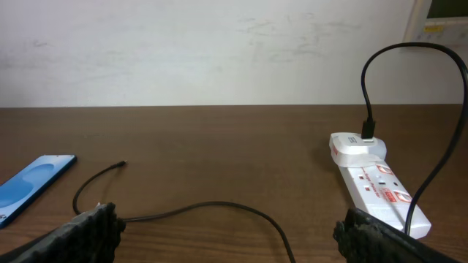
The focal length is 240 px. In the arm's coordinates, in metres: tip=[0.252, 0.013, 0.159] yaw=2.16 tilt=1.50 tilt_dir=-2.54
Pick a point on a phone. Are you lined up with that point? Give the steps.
Phone: pixel (25, 186)
Where the gripper would land if lowered straight down: below the image
Offset right in the image ≈ -0.338 m
Offset up in the image ≈ 0.211 m
Image right, in the arm's axes = (cos(yaw), sin(yaw)) = (cos(2.16), sin(2.16)) = (-0.556, 0.831)
Image up, in the arm's axes = (-sin(yaw), cos(yaw)) = (-0.831, -0.556)
Move = offset right × image right + offset up × image up = -0.338 × (-0.556, 0.831) + 0.211 × (-0.831, -0.556) = (0.013, -0.398) m
Target = tip + move = (0.252, 0.013) + (0.013, -0.398) = (0.265, -0.385) m
Distance to move = √(0.013² + (-0.398)²) = 0.398 m
Lined up (within 0.02 m)? 0.398 ≥ 0.02, so no
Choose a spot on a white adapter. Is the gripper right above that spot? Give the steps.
White adapter: pixel (381, 197)
Where the gripper would land if lowered straight down: below the image
Offset right in the image ≈ 0.174 m
Offset up in the image ≈ 0.151 m
Image right, in the arm's axes = (cos(yaw), sin(yaw)) = (cos(2.16), sin(2.16)) = (-0.556, 0.831)
Image up, in the arm's axes = (-sin(yaw), cos(yaw)) = (-0.831, -0.556)
Move = offset right × image right + offset up × image up = 0.174 × (-0.556, 0.831) + 0.151 × (-0.831, -0.556) = (-0.222, 0.061) m
Target = tip + move = (0.252, 0.013) + (-0.222, 0.061) = (0.030, 0.074) m
Distance to move = √((-0.222)² + 0.061²) = 0.230 m
Lined up (within 0.02 m)? 0.230 ≥ 0.02, so no
